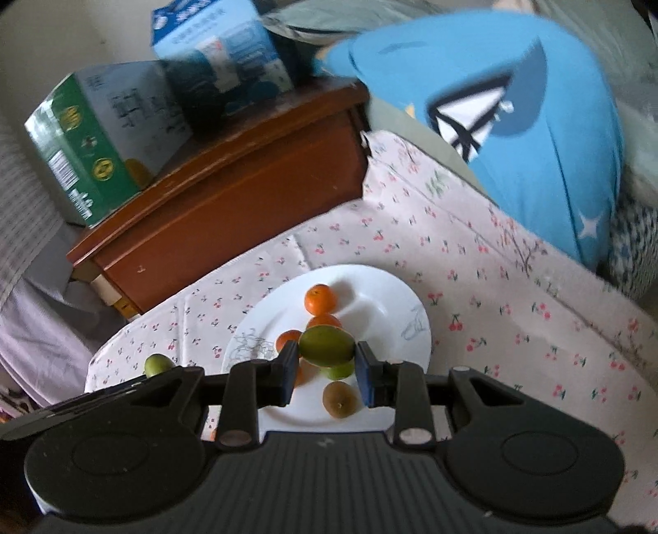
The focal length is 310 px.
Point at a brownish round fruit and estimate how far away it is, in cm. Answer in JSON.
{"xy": [339, 399], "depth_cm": 21.4}
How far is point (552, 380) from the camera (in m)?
0.17
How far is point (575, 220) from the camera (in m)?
0.14
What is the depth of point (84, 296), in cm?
50.9
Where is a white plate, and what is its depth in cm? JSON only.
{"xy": [380, 310], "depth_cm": 28.2}
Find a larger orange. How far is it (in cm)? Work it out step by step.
Location: (320, 301)
Edge pixels: (304, 302), (335, 297)
Span in the image = sqrt((335 - 304)^2 + (302 - 297)^2) = 31 px
Actual span ≈ 3.1 cm
Distance from the camera = focal length * actual span / span in the image = 310 * 3.1 / 31 = 31.0 cm
